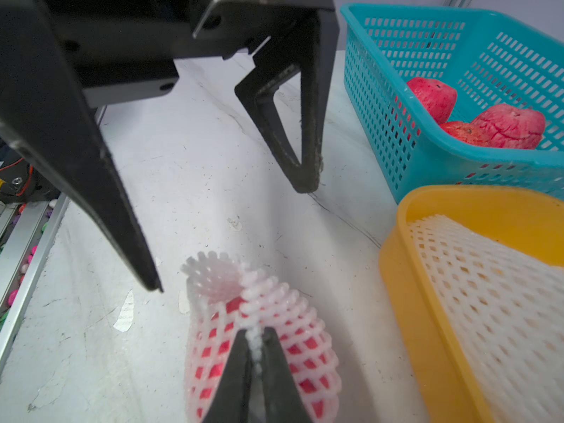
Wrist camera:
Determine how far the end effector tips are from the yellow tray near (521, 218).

26.5 centimeters

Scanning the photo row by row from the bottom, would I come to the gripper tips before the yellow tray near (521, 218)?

yes

